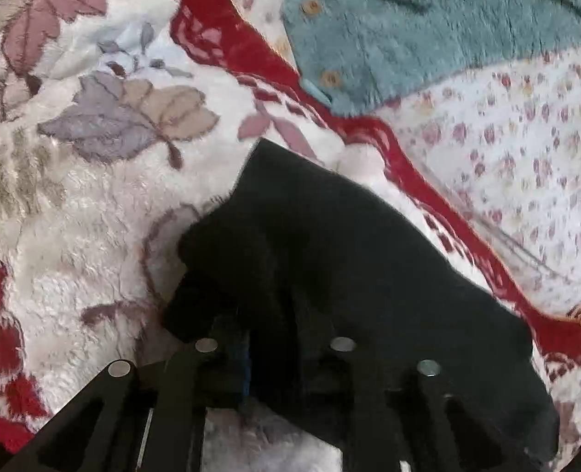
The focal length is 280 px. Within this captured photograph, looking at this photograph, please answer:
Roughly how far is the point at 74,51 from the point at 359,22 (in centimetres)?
34.1

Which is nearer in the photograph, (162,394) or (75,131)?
(162,394)

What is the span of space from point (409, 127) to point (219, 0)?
0.33 meters

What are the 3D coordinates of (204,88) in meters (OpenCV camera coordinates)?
(-0.074, -0.131, 0.219)

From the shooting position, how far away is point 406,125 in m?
0.37

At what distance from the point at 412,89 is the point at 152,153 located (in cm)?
33.2

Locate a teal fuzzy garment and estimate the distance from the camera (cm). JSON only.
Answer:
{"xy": [420, 16], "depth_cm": 28.3}

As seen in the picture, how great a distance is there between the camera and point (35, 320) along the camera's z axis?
0.08 metres

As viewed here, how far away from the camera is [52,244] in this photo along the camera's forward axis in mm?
99

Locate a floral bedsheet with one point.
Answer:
(526, 146)

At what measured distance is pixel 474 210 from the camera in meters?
0.40

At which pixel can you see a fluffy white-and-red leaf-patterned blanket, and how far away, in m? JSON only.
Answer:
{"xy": [43, 163], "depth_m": 0.113}

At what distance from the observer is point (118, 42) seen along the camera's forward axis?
18.6 centimetres

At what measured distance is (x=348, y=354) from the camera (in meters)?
0.08

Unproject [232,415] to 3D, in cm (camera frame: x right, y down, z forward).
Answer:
(-2.3, 7.5, 9.9)

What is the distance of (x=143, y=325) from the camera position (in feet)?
0.35

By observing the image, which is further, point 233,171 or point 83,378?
point 233,171

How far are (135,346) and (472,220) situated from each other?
495mm

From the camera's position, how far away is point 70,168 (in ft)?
0.40

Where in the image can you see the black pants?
(347, 256)

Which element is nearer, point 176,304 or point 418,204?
point 176,304
